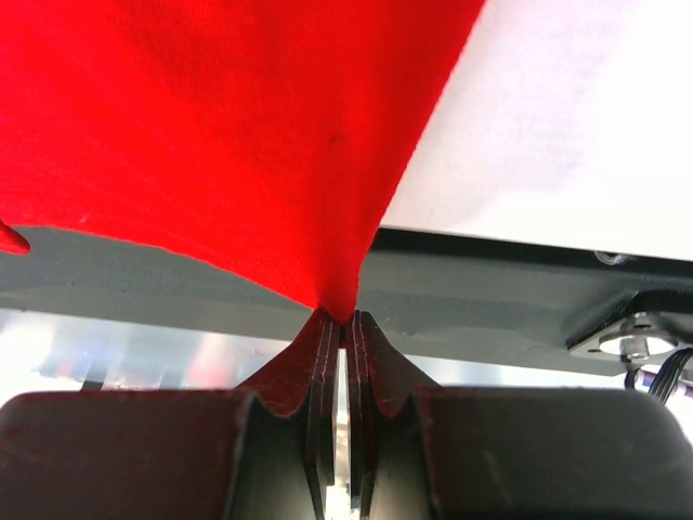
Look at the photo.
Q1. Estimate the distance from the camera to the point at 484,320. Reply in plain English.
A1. The camera is 0.205 m from the point at 484,320.

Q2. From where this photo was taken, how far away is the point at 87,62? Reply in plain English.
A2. The point at 87,62 sits about 0.088 m away.

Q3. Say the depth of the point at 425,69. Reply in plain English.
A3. 0.080 m or so.

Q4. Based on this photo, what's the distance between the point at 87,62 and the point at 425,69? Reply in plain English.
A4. That's roughly 0.070 m.

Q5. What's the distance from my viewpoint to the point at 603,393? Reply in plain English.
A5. I'd estimate 0.033 m.

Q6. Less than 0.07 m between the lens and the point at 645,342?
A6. no

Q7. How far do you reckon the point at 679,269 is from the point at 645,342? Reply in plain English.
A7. About 0.047 m, straight-line.

